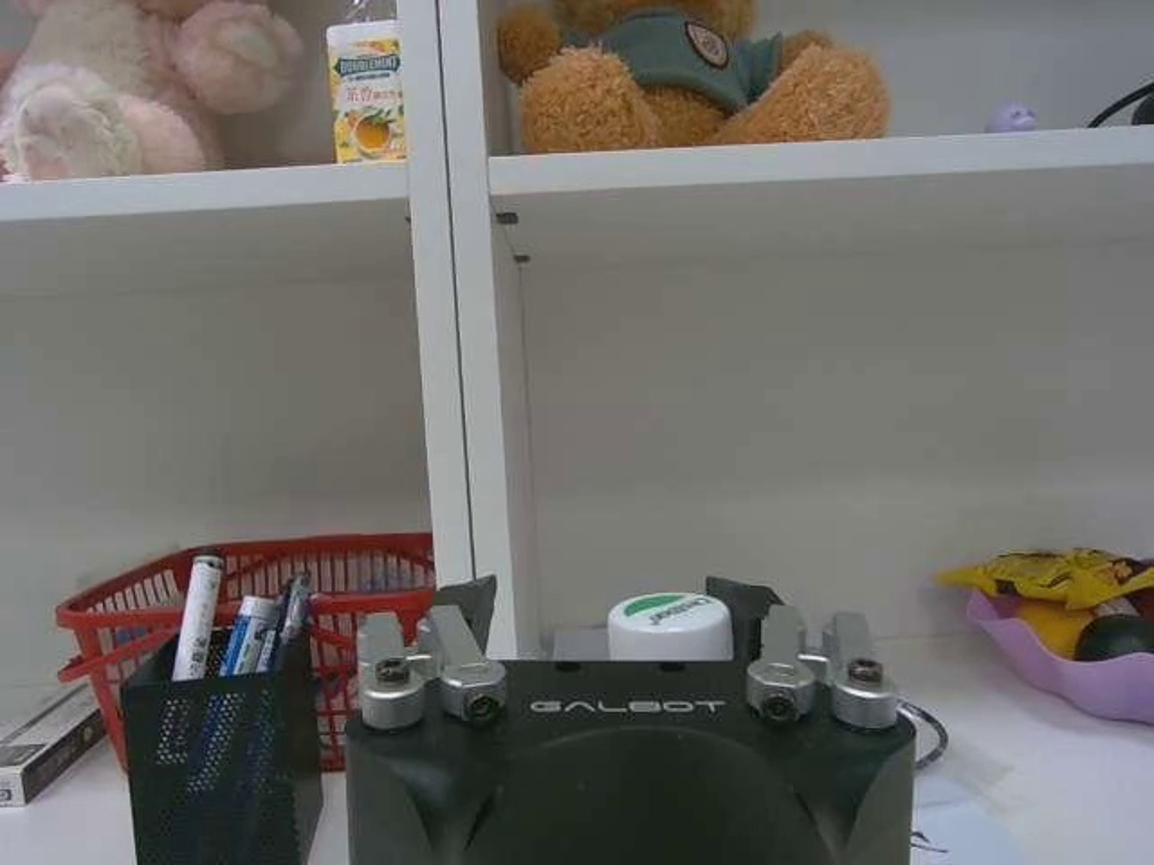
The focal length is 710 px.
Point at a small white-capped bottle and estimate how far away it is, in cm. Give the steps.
Location: (671, 626)
Endpoints: (608, 627), (731, 627)
Apparent span = 731 − 608 = 123 px
True span ≈ 3.0 cm
Distance = focal length × true span / apparent span = 710 × 3.0 / 123 = 17.3 cm
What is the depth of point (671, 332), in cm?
57.1
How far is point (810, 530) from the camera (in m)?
0.587
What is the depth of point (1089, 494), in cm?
58.9
